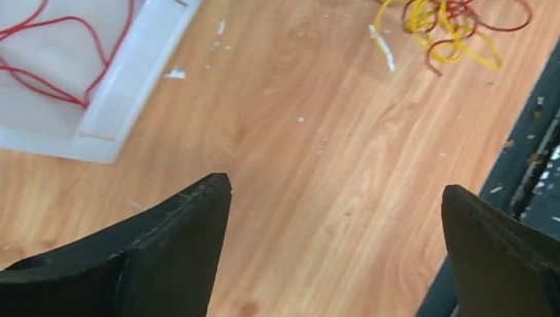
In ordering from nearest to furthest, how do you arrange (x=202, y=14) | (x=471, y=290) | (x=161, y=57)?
(x=471, y=290), (x=161, y=57), (x=202, y=14)

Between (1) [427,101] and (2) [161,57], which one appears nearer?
(2) [161,57]

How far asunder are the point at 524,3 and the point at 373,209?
0.584 feet

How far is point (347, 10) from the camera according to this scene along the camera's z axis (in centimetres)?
28.4

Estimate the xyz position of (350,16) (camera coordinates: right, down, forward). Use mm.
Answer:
(47, -94, 285)

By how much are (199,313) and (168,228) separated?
0.036 metres

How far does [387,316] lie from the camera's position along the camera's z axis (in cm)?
32.8

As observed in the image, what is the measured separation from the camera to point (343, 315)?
1.076ft

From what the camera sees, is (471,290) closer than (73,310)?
No

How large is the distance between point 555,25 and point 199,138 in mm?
259

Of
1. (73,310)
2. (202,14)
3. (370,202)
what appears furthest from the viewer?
(370,202)

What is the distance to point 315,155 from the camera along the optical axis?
0.305 metres

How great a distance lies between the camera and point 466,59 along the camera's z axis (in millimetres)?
288

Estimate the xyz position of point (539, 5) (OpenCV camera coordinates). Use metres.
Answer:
(0.179, -0.106, 0.279)

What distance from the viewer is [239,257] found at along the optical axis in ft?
1.051

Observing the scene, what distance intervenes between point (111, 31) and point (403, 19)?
18.9cm

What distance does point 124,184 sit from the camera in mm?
312

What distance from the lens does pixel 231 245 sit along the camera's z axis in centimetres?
31.9

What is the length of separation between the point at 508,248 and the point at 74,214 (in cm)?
29.5

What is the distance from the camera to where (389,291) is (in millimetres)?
324

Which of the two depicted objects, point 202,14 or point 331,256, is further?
point 331,256

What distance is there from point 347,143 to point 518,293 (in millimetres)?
224

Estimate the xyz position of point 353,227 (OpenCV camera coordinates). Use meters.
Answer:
(0.053, 0.049, 0.314)
